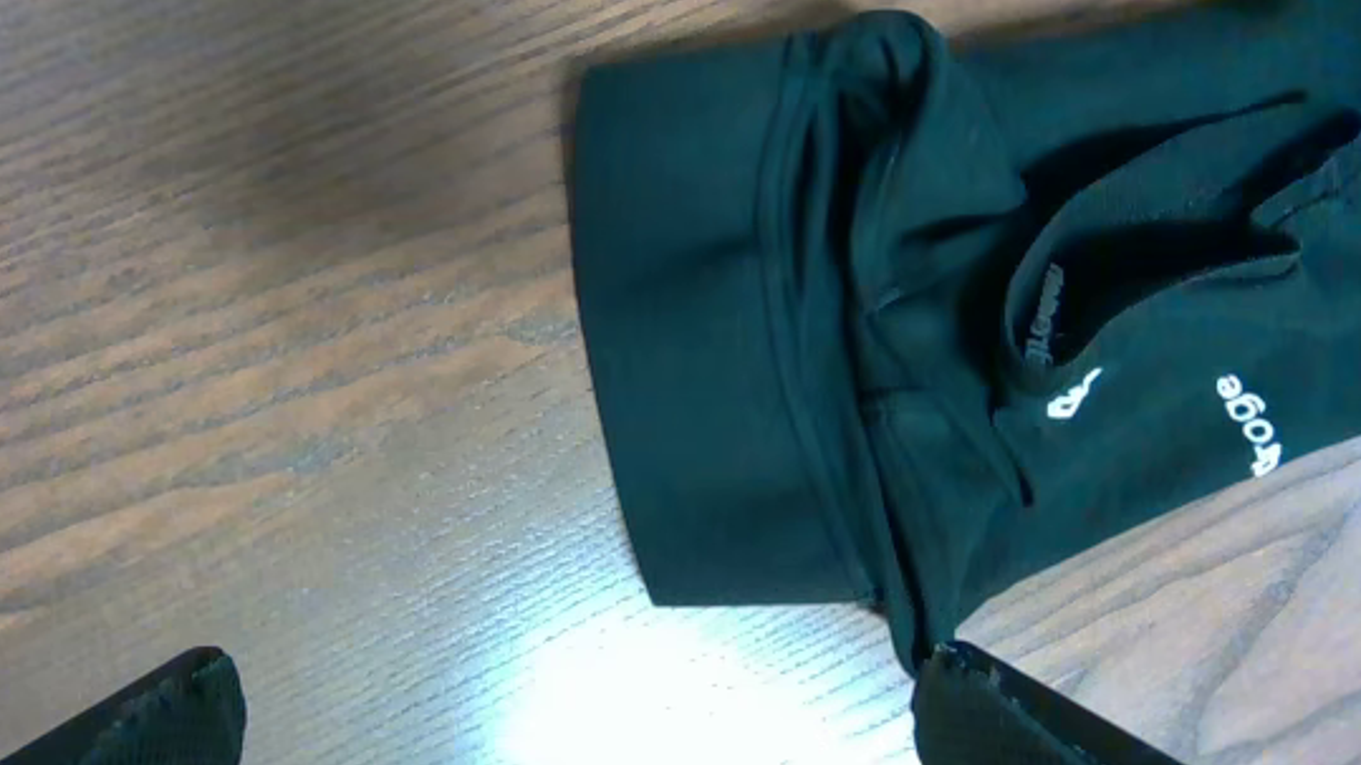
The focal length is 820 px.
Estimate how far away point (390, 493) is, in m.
0.255
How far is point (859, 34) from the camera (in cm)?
25.2
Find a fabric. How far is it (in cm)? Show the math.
Pixel: (983, 278)
Edge pixels: (971, 51), (1039, 569)
Size in the image = √((1039 - 971)² + (569 - 51)²) = 522 px
True size ≈ 17.2 cm
Distance from the camera = focal length × true size / size in the image = 820 × 17.2 / 522 = 27.0 cm
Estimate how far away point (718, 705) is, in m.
0.265
